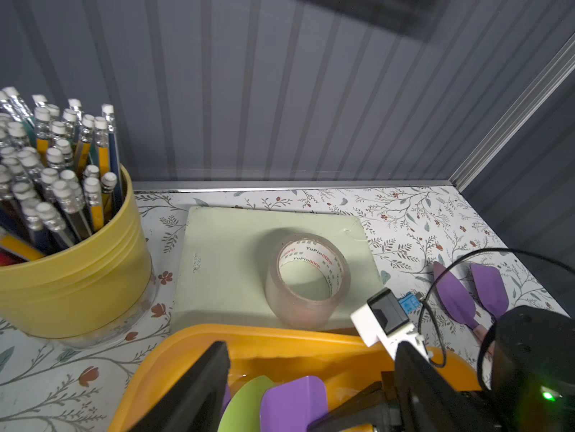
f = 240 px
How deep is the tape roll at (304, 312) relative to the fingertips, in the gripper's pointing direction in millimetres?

~123 mm

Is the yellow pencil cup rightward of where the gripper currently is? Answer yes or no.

no

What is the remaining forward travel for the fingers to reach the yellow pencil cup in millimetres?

~71 mm

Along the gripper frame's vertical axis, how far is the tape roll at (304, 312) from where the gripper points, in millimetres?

down 114 mm

